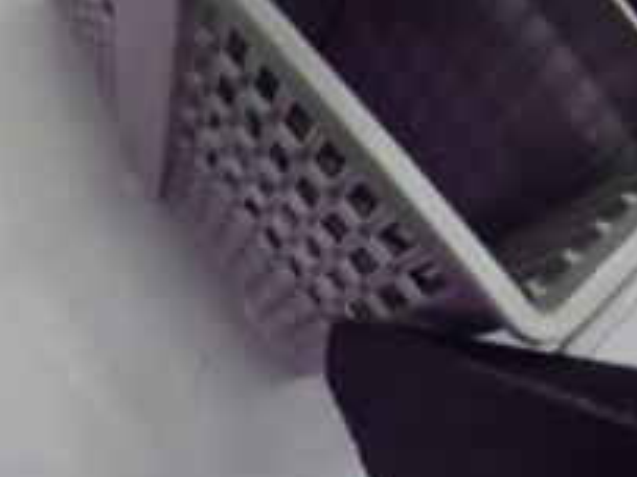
1. Please tell me whether the spot at <252, 10> or the spot at <48, 10> is farther from the camera.
The spot at <48, 10>.
2. Let me check the distance from the spot at <189, 230> to the spot at <252, 10>. [centimeters] Roughly is fine.
11 cm.
3. From the camera's viewpoint, is the spot at <440, 375> closer in than the spot at <277, 428>?
Yes.
